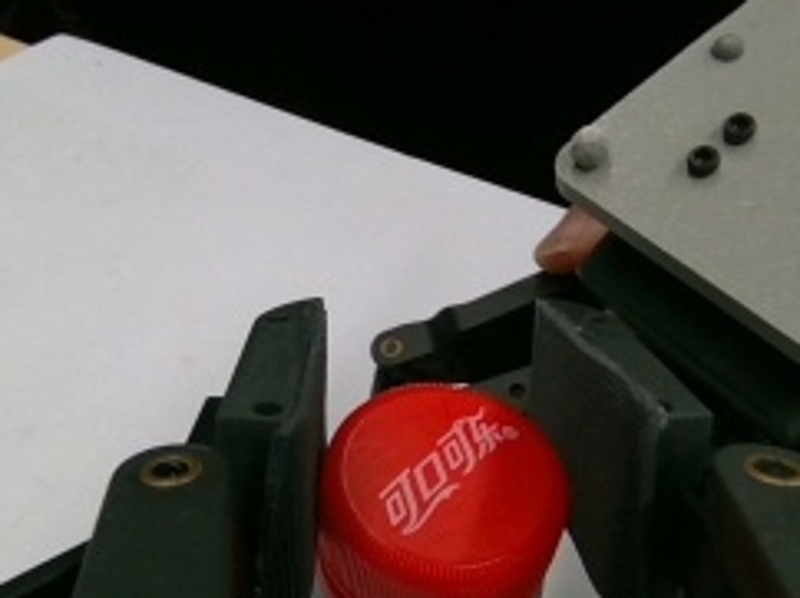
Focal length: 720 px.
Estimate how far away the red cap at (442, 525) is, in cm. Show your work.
Real size ≈ 3.1 cm
Edges: (322, 525), (563, 525)
Apparent size = 563 - 322 = 241 px
Depth = focal length · real size / apparent size = 720 · 3.1 / 241 = 9.3 cm
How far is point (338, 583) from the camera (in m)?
0.094
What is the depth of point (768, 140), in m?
0.127
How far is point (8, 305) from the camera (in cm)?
36.2
